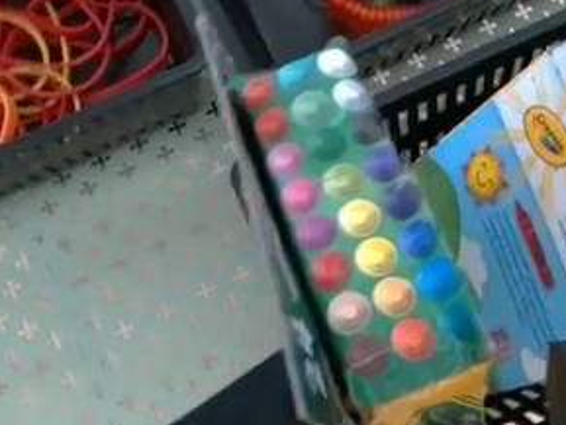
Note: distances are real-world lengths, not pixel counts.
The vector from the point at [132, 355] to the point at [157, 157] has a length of 7.5 cm.
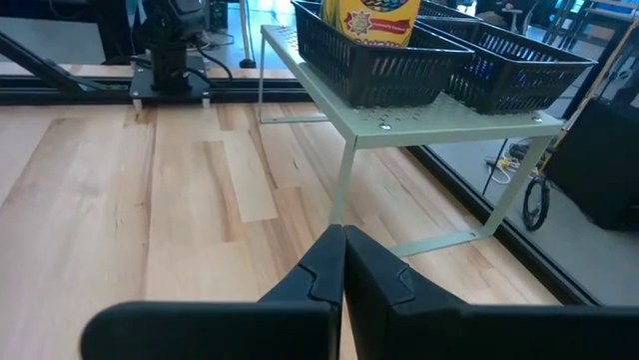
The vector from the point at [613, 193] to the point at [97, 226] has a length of 246.6 cm.
